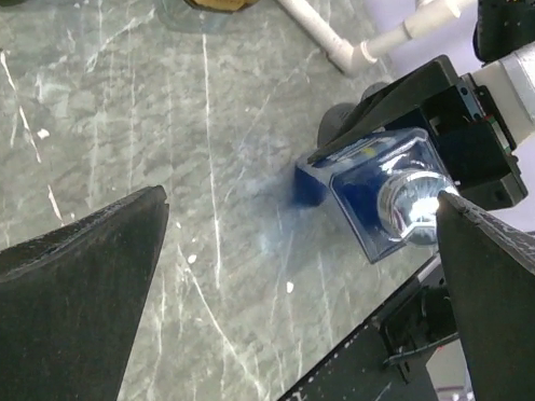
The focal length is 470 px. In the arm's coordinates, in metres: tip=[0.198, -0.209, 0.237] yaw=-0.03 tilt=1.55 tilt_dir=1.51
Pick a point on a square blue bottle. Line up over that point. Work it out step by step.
Square blue bottle: pixel (375, 184)
Where the gripper would land: (29, 328)
Error right in the picture ≈ 0.081 m
Error up in the picture ≈ 0.055 m
Picture right, in the arm's axes = (cos(yaw), sin(yaw)) = (cos(-0.03), sin(-0.03)) = (1.000, -0.030)
Picture up, in the arm's axes = (-sin(yaw), cos(yaw)) = (0.030, 1.000)
Move = error right · picture right + error up · picture up = 0.081 · (1.000, -0.030) + 0.055 · (0.030, 1.000) = (0.083, 0.053) m
Goal = tip + move = (0.198, -0.209) + (0.083, 0.053) = (0.281, -0.156) m
Distance to move = √(0.083² + 0.053²) = 0.098 m
Already lined up (within 0.02 m)? 0.098 ≥ 0.02, so no
